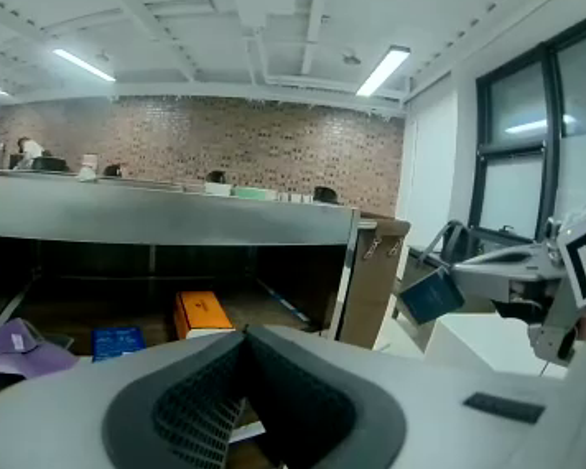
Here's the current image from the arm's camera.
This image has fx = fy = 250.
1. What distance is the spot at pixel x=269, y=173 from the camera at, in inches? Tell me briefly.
From the lens, the spot at pixel x=269, y=173 is about 145.7 in away.
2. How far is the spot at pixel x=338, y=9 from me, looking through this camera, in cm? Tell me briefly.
Along the camera's viewing axis, the spot at pixel x=338, y=9 is 187.6 cm out.
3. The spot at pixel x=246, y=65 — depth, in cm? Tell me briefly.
From the viewpoint of this photo, the spot at pixel x=246, y=65 is 304.2 cm away.
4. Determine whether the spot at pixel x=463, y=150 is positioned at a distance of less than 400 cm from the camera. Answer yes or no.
yes
